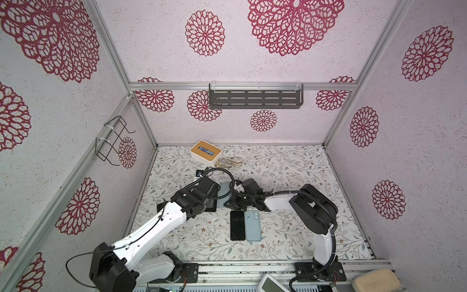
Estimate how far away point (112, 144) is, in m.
0.782
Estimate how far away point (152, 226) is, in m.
0.463
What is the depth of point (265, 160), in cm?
115.6
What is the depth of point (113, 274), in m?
0.379
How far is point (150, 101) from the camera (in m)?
1.023
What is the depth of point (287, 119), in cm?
114.0
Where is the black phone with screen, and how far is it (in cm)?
(238, 227), 87.1 cm
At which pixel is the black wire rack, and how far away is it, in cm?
(103, 147), 73.9 cm
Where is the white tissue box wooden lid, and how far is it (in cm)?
(203, 152), 112.0 cm
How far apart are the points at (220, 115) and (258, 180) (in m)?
0.455
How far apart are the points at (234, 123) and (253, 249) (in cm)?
73.1
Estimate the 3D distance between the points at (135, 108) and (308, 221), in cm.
102.5
